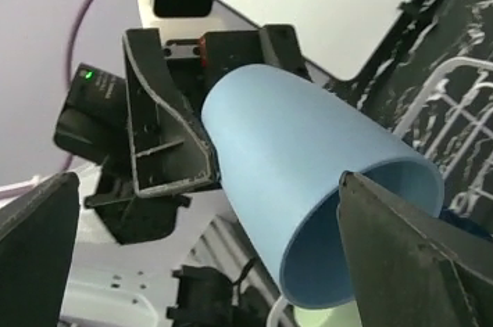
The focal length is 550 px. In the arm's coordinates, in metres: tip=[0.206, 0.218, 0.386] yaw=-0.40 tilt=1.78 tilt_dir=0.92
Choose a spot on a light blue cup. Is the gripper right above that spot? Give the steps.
Light blue cup: at (286, 139)
Going straight down, the gripper lands: below the picture
Error right in the picture: about 0.002 m
Error up in the picture: about 0.055 m
Picture right, in the arm's axes = (cos(yaw), sin(yaw)) = (cos(-0.40), sin(-0.40)) = (0.921, -0.389)
Picture up, in the arm's axes = (-sin(yaw), cos(yaw)) = (0.389, 0.921)
Move = error right * picture right + error up * picture up = 0.002 * (0.921, -0.389) + 0.055 * (0.389, 0.921) = (0.023, 0.050) m
New position = tip + move = (0.206, 0.218) + (0.023, 0.050) = (0.229, 0.268) m
Length of the move = sqrt(0.023^2 + 0.050^2) = 0.055 m
Lined up (within 0.02 m)? 0.055 >= 0.02, so no
